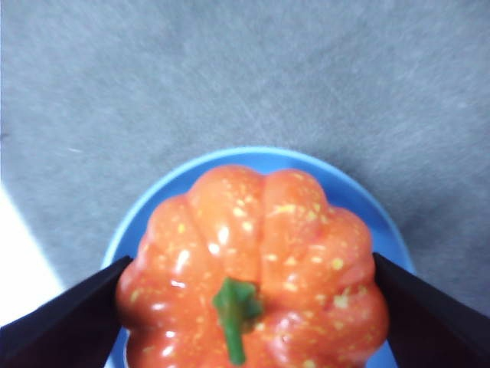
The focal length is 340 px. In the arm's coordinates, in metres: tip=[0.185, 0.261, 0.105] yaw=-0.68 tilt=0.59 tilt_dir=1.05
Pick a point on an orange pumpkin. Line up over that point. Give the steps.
Orange pumpkin: at (262, 239)
Going straight down, the gripper lands at: (253, 265)
Error right in the image ≈ 0.006 m
Error up in the image ≈ 0.007 m
Image right, in the arm's axes = (cos(yaw), sin(yaw)) = (cos(-0.68), sin(-0.68)) = (0.778, -0.629)
Image up, in the arm's axes = (-sin(yaw), cos(yaw)) = (0.629, 0.778)
Move = error right * image right + error up * image up = 0.006 * (0.778, -0.629) + 0.007 * (0.629, 0.778) = (0.009, 0.002) m
Target = tip + move = (0.185, 0.261) + (0.009, 0.002) = (0.194, 0.263) m
Distance to move = sqrt(0.009^2 + 0.002^2) = 0.009 m
Lined up already (within 0.02 m)? 0.009 < 0.02, so yes
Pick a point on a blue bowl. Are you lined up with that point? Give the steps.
Blue bowl: at (344, 192)
Going straight down, the gripper lands at: (253, 265)
Error right in the image ≈ 0.038 m
Error up in the image ≈ 0.032 m
Image right, in the arm's axes = (cos(yaw), sin(yaw)) = (cos(-0.68), sin(-0.68)) = (0.778, -0.629)
Image up, in the arm's axes = (-sin(yaw), cos(yaw)) = (0.629, 0.778)
Move = error right * image right + error up * image up = 0.038 * (0.778, -0.629) + 0.032 * (0.629, 0.778) = (0.050, 0.001) m
Target = tip + move = (0.185, 0.261) + (0.050, 0.001) = (0.235, 0.262) m
Distance to move = sqrt(0.050^2 + 0.001^2) = 0.050 m
Lined up (within 0.02 m)? 0.050 >= 0.02, so no
